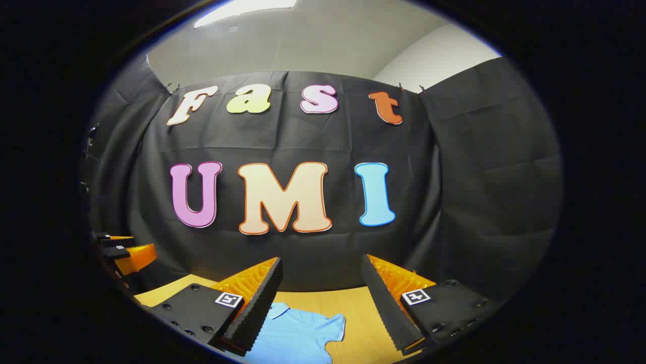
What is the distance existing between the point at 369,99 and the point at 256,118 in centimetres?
68.5

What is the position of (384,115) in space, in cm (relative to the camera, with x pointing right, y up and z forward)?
(36.6, 48.3, 83.4)

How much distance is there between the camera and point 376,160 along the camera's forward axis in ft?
2.354

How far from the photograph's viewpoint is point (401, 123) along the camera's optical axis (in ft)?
2.770

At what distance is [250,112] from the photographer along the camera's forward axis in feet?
2.074

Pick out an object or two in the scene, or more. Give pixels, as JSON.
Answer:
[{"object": "shirt", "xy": [298, 336]}]

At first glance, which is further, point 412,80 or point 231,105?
point 412,80

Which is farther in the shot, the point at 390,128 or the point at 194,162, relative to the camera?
the point at 390,128

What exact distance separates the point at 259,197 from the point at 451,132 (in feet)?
3.702

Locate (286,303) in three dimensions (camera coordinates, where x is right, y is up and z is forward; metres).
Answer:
(-0.144, -0.518, 0.460)

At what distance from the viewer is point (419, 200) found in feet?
2.297

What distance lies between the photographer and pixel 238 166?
0.570 m

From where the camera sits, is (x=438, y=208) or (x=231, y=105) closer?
(x=231, y=105)

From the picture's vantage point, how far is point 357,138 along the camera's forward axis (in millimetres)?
735

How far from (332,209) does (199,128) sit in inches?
29.13

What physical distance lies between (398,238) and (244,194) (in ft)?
2.232

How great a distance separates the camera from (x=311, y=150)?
0.668 m

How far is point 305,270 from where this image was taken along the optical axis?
55.1 centimetres
